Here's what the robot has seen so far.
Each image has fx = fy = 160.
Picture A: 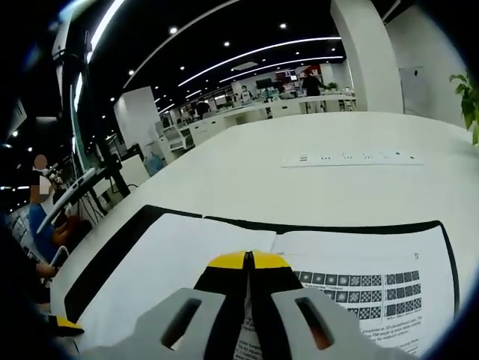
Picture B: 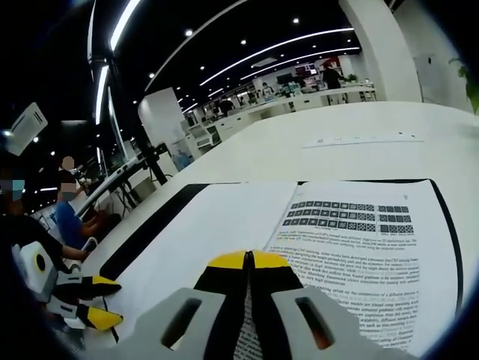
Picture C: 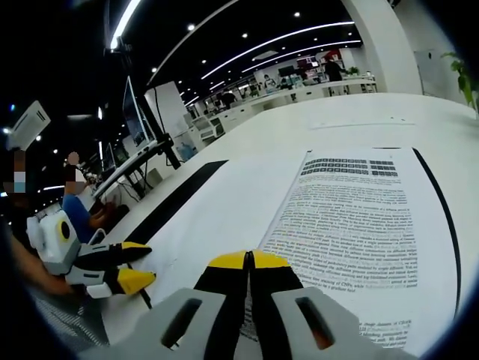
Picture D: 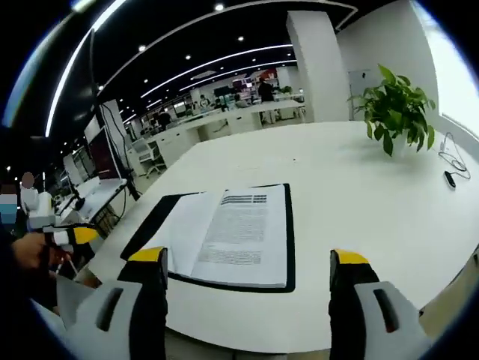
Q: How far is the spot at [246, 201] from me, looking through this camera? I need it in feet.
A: 1.4ft
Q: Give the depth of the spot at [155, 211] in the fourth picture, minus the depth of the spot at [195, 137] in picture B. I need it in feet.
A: -8.7ft
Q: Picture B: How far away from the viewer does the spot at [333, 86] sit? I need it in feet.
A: 9.9ft
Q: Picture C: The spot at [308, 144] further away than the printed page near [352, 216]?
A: yes
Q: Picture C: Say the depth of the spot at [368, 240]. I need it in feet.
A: 0.3ft
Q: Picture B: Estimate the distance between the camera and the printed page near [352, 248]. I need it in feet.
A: 0.3ft
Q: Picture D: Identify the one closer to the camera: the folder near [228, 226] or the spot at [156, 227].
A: the folder near [228, 226]
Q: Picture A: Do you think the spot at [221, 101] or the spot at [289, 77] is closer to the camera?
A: the spot at [289, 77]
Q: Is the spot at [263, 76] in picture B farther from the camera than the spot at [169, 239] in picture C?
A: yes
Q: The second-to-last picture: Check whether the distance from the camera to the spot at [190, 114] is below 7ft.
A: no
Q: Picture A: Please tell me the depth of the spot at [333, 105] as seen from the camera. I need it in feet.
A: 11.6ft
